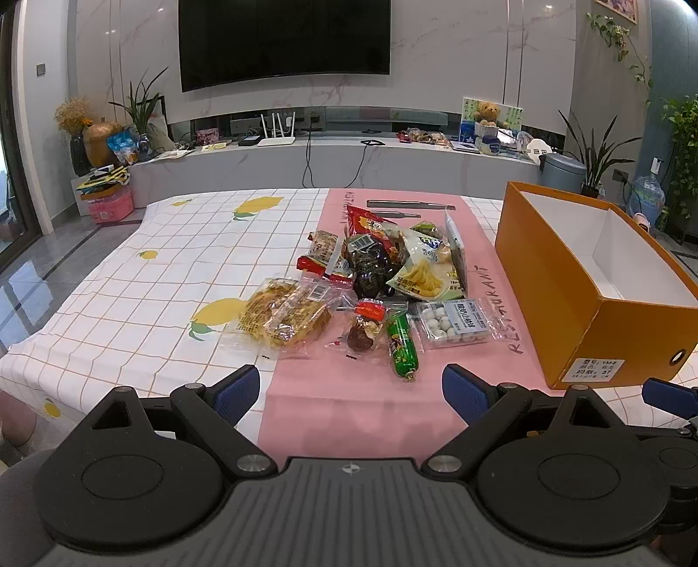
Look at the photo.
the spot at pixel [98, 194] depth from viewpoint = 1.5 m
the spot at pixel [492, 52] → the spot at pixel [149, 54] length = 2.1 m
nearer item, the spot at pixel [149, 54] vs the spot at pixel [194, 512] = The spot at pixel [194, 512]
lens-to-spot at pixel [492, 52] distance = 1.3 m
